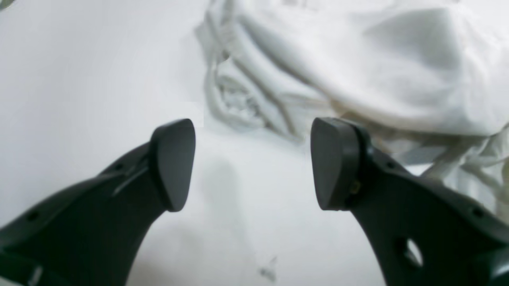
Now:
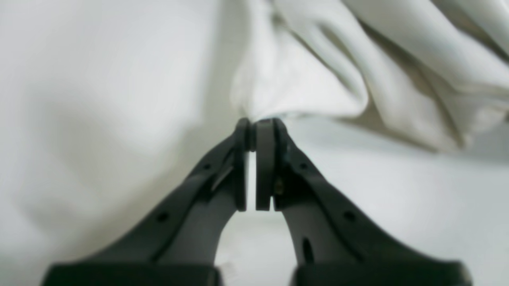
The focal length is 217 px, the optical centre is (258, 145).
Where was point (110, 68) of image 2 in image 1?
[113, 47]
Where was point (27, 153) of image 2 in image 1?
[33, 90]
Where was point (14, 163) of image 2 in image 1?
[20, 95]
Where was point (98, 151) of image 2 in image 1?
[86, 92]
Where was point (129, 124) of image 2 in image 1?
[114, 79]
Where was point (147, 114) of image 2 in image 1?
[128, 74]
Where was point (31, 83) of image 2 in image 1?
[55, 49]
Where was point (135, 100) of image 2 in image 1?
[123, 66]
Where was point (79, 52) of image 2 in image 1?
[96, 37]
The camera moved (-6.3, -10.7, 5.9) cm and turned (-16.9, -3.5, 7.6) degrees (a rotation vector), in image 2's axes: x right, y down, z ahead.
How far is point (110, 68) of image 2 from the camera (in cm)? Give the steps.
Same point in image 1: (113, 47)
Lens distortion: small
Without the rotation = (113, 47) rotated by (16.9, 3.5, -7.6) degrees = (89, -13)
Disparity in y = -13 - 68 = -81 px
Pixels from centre = -13 - 145 = -158 px
Depth = (focal length * move down - pixels from centre * move ahead) / disparity = (217 * (-10.7) - (-158) * 5.9) / (-81) = (-2321.9 - (-932.2)) / (-81) = -1389.7 / (-81) = 17.2 cm
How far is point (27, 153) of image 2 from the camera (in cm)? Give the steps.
Same point in image 1: (33, 90)
Lens distortion: too large to triangulate
Depth by eye ~ 17.5 cm
